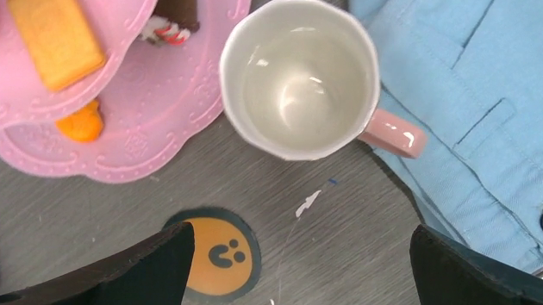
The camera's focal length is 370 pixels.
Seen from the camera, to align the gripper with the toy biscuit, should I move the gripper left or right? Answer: Left.
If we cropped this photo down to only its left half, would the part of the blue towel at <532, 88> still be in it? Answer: No.
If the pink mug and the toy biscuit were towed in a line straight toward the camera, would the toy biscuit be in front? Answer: Yes.
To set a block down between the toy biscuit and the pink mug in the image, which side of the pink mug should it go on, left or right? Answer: Left.
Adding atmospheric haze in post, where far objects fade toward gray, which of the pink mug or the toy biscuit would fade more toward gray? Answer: The pink mug.
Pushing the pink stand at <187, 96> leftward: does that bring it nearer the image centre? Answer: No.
